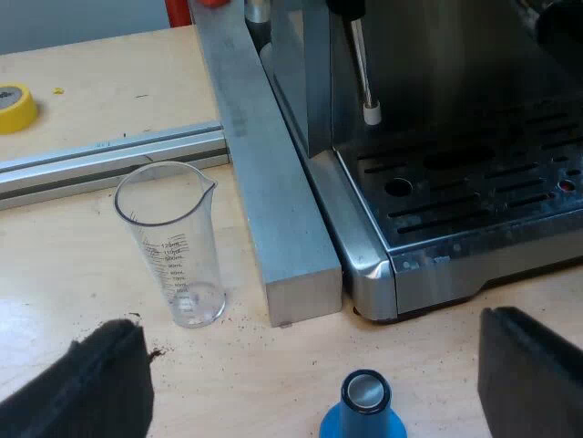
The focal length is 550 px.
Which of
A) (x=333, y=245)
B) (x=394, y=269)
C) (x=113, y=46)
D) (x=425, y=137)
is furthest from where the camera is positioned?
(x=113, y=46)

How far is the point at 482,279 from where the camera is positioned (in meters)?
0.371

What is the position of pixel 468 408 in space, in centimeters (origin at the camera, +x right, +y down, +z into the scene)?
(10.4, 10.7, 33.9)

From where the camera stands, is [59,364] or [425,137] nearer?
[59,364]

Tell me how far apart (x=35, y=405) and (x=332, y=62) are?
0.338m

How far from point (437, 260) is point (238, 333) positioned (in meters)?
0.142

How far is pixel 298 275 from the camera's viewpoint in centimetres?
34.9

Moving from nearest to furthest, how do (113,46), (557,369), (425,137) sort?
(557,369), (425,137), (113,46)

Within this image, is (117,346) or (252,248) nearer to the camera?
(117,346)

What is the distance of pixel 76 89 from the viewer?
0.594 meters

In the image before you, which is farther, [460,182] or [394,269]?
[460,182]

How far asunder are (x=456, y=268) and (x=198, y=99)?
0.341 meters

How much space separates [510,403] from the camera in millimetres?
105

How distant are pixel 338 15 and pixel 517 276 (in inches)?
8.73

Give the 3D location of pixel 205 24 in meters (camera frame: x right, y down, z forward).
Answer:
(-0.098, -0.220, 0.586)

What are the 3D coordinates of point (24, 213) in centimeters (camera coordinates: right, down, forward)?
(-23.1, -1.6, 47.0)

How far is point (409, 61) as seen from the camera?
391 millimetres

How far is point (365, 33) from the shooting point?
1.199 feet

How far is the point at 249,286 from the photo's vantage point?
40.6 cm

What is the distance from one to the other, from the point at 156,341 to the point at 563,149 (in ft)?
1.056

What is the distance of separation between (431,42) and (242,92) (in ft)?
0.589

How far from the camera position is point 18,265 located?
431mm

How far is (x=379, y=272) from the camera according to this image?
1.128 feet
